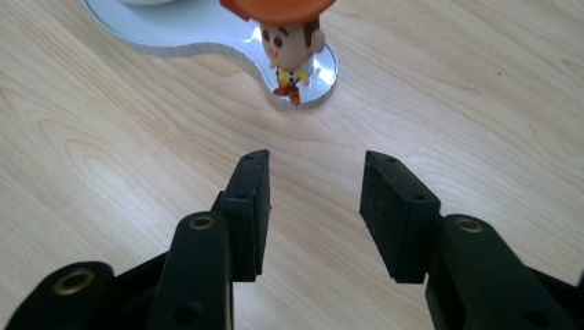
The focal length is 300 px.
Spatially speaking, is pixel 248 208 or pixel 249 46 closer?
pixel 248 208

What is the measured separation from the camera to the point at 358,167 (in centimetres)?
22.6

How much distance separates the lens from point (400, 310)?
0.686ft

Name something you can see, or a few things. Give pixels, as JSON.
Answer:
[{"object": "figurine", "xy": [289, 47]}]

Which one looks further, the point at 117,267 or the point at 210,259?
the point at 117,267

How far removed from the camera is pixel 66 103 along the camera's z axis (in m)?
0.24

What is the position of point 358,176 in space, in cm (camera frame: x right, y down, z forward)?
(5.1, 0.9, 22.5)

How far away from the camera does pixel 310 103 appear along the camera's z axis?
0.23m

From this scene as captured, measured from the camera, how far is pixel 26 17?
25.3 centimetres

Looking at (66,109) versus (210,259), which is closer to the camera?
(210,259)

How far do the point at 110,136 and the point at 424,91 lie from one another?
0.25 m

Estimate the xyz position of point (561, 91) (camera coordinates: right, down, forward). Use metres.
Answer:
(0.212, -0.058, 0.233)

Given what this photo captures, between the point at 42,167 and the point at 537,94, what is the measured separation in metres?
0.39

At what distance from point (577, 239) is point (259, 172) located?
254 mm

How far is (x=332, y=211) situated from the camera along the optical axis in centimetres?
22.1

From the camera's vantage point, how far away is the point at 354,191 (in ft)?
0.73

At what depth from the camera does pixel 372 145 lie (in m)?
0.23

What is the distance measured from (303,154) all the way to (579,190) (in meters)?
0.21
